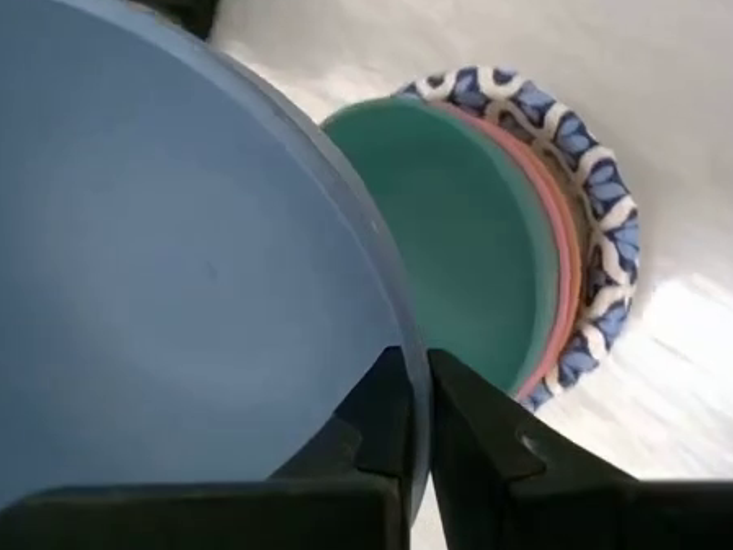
Input: From where the camera is, is the point at column 676, row 337 the more distant one compared to the point at column 297, row 294?
Output: Yes.
Input: what is distance of the point at column 126, row 188 to the camera
Output: Roughly 5.0 inches.
Input: I want to know how far the point at column 655, row 124 is from the camera.
Output: Roughly 10.3 inches.
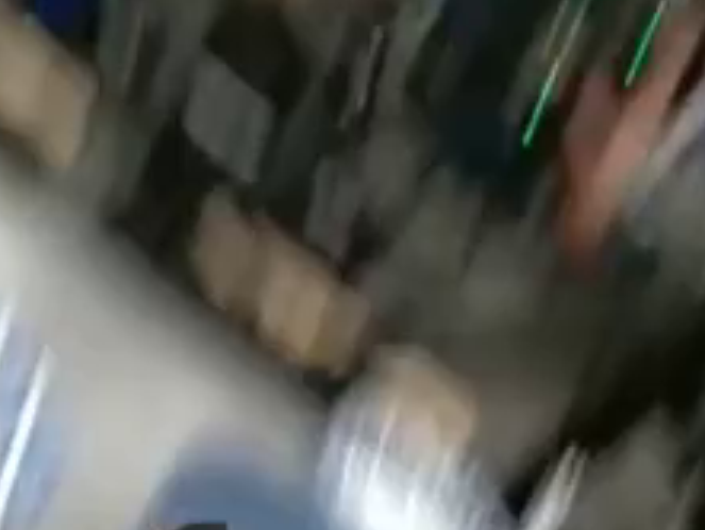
Input: From where the camera is, is the point at column 126, row 288 the more distant one compared to the point at column 27, row 400?
Output: Yes.
Input: what is distance of the point at column 106, row 324 to the camera
Output: Roughly 27.6 inches.
Input: I want to know how far the point at column 135, row 215 is from the camera.
Output: Roughly 31.3 inches.
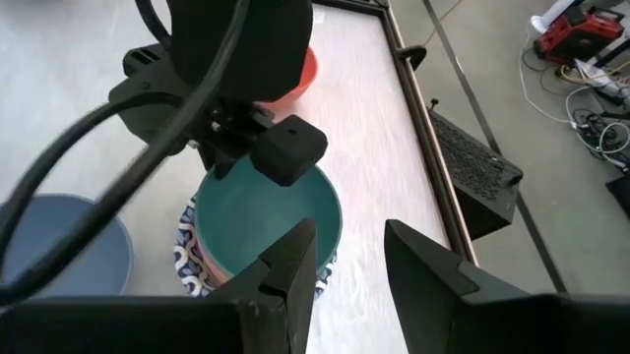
Input: From where the camera is, is the point at column 551, row 191 the more distant one compared to the point at column 516, row 26?
Output: No.
Input: what is distance of the point at column 296, row 54 to the camera
Output: Roughly 6.6 inches.
Input: I want to know how far the point at column 38, row 197 is from the camera.
Output: Roughly 11.9 inches.
